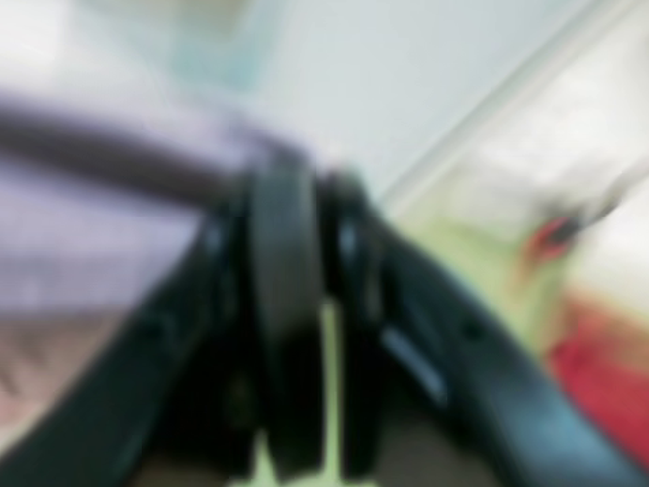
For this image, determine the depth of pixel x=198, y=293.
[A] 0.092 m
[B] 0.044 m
[A] 0.092 m
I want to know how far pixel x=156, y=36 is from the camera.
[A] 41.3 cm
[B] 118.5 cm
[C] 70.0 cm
[C] 70.0 cm
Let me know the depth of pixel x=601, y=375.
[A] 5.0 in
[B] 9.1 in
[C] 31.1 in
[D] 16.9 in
[C] 31.1 in
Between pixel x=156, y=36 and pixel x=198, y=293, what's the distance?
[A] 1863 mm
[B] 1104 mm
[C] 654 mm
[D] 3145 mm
[C] 654 mm
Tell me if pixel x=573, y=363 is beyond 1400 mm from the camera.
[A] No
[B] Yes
[A] No
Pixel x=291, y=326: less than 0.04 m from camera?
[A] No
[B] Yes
[A] No
